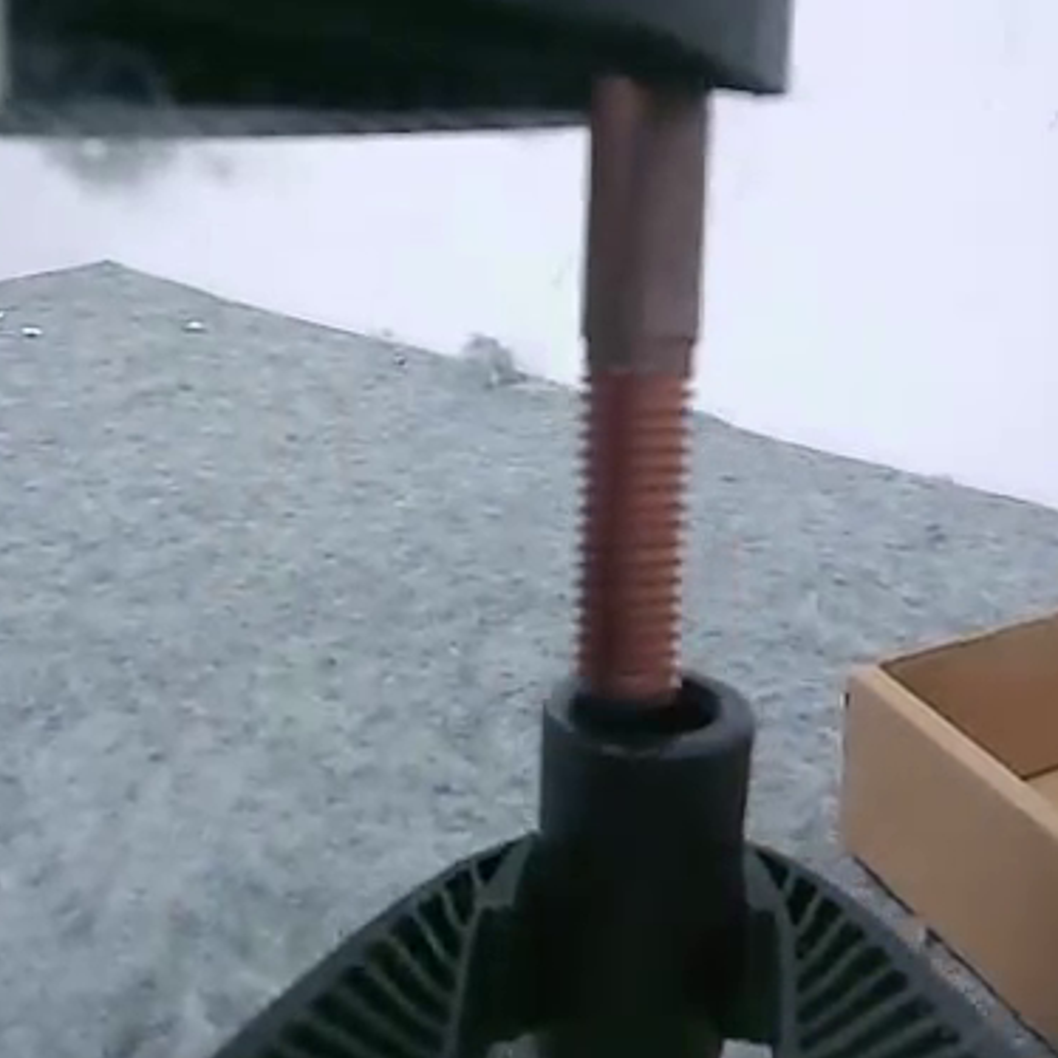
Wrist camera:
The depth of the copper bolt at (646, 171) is 107mm.
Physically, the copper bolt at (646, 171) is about 51mm in length.
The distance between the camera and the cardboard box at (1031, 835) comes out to 221mm.
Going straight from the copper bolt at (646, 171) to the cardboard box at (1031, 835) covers 152mm.
